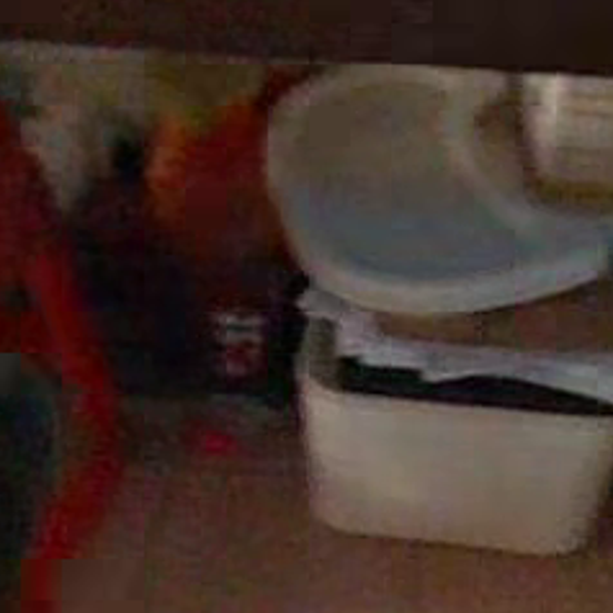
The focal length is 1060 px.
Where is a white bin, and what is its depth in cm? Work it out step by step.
Location: (467, 475)
Opposite edges: (304, 417), (599, 509)
Size in pixels = √((599 - 304)² + (509 - 417)²) = 309 px
Physical size ≈ 28.9 cm
Depth = focal length · physical size / size in pixels = 1060 · 28.9 / 309 = 99.1 cm
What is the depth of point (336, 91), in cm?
116.2
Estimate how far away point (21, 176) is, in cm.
83.4
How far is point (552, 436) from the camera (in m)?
0.917
